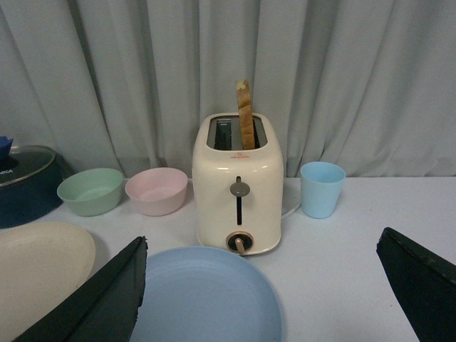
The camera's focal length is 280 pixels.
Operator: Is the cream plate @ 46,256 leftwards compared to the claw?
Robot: yes
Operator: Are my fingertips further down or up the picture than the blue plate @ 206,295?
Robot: The fingertips are further up in the picture.
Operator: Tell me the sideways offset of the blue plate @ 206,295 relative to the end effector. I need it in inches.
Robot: Maybe 1.4 inches left.
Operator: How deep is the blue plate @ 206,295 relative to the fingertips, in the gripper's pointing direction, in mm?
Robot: Something like 165 millimeters.
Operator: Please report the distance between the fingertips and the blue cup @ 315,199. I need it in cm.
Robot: 40.7 centimeters from the fingertips.
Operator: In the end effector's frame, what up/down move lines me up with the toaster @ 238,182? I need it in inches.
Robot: The gripper's vertical error to the toaster @ 238,182, expressed in its own frame, is 4.5 inches down.
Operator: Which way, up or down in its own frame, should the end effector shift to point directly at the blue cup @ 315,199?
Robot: In gripper coordinates, pointing straight at the blue cup @ 315,199 requires the gripper to move down.
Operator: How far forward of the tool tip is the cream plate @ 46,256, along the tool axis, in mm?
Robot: Approximately 233 millimeters.
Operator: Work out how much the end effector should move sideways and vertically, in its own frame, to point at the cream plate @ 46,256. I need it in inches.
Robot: It's 11.3 inches left and 10.0 inches down in the gripper's frame.
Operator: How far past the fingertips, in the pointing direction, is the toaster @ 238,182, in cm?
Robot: Around 22.3 centimeters to go.
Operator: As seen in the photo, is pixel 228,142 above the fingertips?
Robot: Yes.
